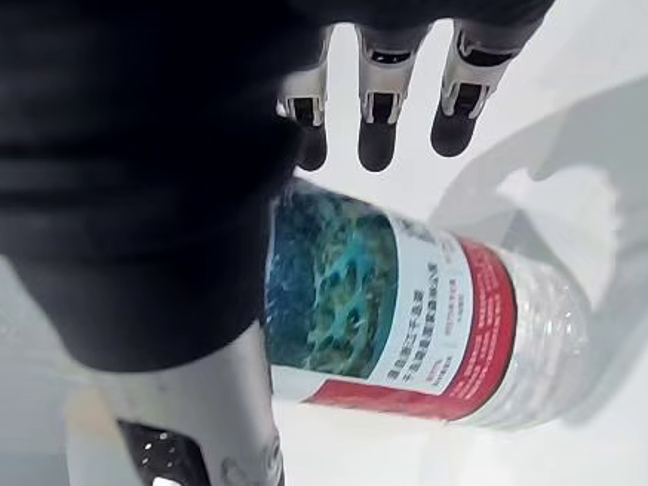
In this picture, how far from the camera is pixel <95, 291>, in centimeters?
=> Around 5.7 cm.
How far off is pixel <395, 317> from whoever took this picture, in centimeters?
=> It's about 11.5 cm away.
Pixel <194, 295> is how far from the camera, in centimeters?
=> That's 6.0 cm.
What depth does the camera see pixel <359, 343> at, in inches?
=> It's 4.4 in away.
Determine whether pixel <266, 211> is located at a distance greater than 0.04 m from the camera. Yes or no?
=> yes
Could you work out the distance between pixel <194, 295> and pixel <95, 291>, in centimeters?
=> Around 1.2 cm, point to point.
